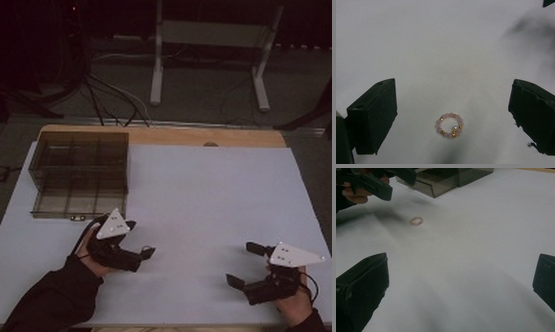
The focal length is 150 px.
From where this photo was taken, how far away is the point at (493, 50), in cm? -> Around 23.8 cm
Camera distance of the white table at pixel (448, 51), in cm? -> Around 22.5 cm
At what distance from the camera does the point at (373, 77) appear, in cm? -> Around 18.2 cm
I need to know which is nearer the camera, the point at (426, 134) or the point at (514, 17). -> The point at (426, 134)
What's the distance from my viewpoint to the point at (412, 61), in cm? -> Around 20.6 cm
